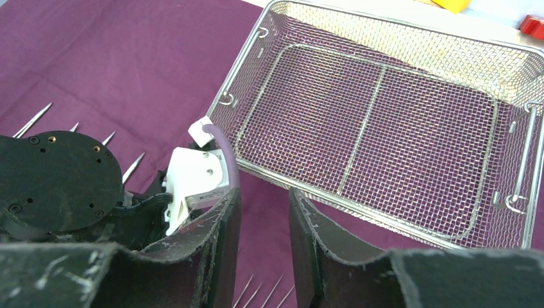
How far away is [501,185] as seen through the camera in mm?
303

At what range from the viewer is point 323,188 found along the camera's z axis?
13.89 inches

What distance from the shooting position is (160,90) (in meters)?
0.45

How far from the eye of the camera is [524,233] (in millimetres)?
247

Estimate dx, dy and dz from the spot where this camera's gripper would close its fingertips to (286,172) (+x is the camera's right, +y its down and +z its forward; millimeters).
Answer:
(23, 2, 219)

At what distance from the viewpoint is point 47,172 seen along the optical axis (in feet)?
0.47

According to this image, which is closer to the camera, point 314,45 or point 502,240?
point 502,240

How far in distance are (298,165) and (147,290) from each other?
1.091ft

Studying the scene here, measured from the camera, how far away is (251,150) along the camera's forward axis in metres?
0.39

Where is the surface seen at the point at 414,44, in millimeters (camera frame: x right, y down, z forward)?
(193, -151, 373)

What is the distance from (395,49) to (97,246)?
1.445ft

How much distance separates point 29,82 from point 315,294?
64.4 centimetres

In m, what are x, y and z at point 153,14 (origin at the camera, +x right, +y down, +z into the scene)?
(-0.221, -0.264, 0.513)

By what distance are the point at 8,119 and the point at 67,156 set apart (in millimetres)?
470

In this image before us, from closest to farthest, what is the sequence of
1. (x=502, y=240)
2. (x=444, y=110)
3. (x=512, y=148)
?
1. (x=502, y=240)
2. (x=512, y=148)
3. (x=444, y=110)

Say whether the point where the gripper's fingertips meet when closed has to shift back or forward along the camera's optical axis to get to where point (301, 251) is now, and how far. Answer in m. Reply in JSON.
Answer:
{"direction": "back", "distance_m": 0.056}

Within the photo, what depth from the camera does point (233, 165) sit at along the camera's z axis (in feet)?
0.72

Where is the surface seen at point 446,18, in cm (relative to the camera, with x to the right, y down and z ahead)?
(27.3, -21.5, 42.9)

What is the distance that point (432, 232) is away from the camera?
1.035 ft

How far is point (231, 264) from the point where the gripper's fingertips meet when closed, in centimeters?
4.7

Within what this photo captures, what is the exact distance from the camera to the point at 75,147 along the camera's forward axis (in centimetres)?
15.7

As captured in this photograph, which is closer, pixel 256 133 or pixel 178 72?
pixel 256 133

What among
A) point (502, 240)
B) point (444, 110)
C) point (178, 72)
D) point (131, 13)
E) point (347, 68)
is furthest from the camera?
point (131, 13)

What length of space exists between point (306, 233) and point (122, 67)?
1.662ft

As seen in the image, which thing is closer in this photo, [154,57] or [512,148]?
[512,148]

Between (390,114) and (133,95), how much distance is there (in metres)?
0.40

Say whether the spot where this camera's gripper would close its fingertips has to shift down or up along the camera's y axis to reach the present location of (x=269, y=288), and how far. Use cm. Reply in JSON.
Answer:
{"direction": "down", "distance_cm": 13.4}
